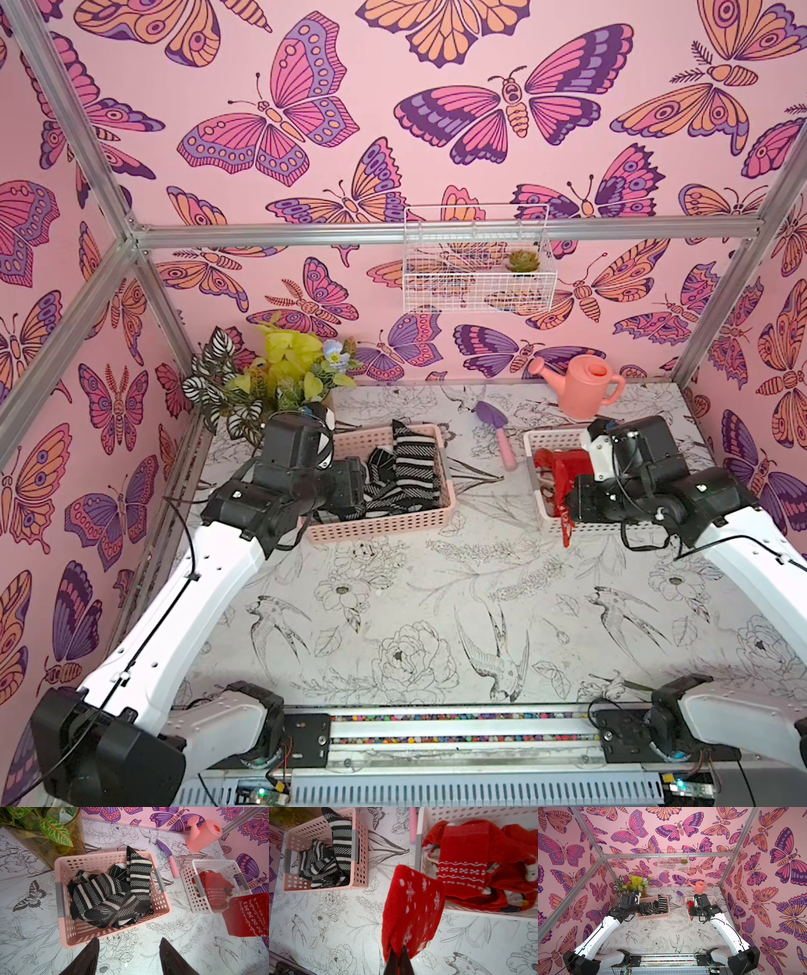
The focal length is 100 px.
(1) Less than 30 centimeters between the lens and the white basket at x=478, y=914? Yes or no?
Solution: Yes.
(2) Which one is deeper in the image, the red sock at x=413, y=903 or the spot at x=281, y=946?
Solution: The spot at x=281, y=946.
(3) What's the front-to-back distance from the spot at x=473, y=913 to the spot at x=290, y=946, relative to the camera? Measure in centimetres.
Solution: 22.7 centimeters.
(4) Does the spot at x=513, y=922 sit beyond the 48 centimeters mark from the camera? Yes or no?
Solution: No.
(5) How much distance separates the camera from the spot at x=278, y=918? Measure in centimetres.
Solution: 44.6 centimeters.
